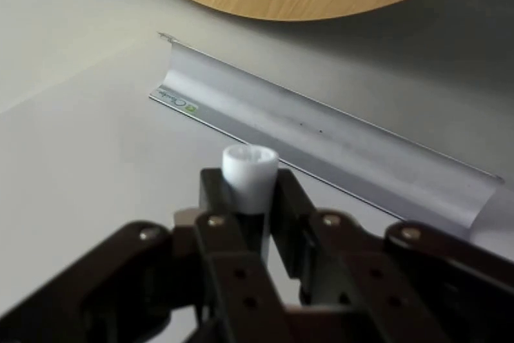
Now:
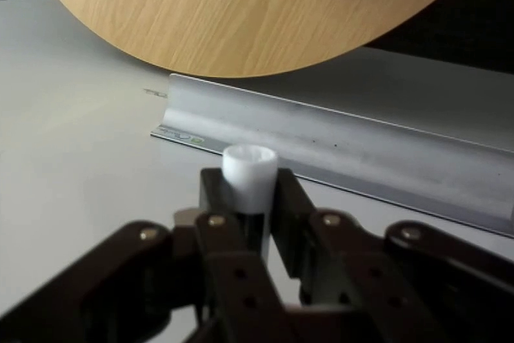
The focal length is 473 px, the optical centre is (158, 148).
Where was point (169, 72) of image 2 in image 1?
[196, 2]
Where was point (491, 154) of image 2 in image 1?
[464, 168]
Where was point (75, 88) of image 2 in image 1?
[95, 20]
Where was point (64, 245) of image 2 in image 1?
[41, 223]
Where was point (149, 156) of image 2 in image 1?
[141, 124]
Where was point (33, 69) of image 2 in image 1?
out of view
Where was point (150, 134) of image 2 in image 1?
[148, 96]
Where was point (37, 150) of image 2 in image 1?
[39, 111]
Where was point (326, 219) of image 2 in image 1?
on the gripper
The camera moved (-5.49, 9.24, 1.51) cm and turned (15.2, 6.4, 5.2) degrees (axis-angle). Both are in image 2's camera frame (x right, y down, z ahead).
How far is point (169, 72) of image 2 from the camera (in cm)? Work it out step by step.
In image 1: (196, 2)
Lens distortion: small
Without the rotation = (196, 2) rotated by (-15.2, -6.4, -5.2) degrees = (135, 132)
Shift in y = 132 − 72 = 60 px
Pixels from centre = 132 − 148 = -16 px
Depth = (focal length × move down − pixels from centre × move ahead) ÷ shift = (473 × 9.24 − (-16) × 1.51) ÷ 60 = (4370.52 − (-24.16)) ÷ 60 = 4394.68 ÷ 60 = 73.2 cm
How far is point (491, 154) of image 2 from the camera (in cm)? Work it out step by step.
In image 1: (464, 168)
Lens distortion: small
Without the rotation = (464, 168) rotated by (-15.2, -6.4, -5.2) degrees = (410, 267)
Shift in y = 267 − 154 = 113 px
Pixels from centre = 267 − 148 = 119 px
Depth = (focal length × move down − pixels from centre × move ahead) ÷ shift = (473 × 9.24 − 119 × 1.51) ÷ 113 = (4370.52 − 179.69) ÷ 113 = 4190.83 ÷ 113 = 37.1 cm
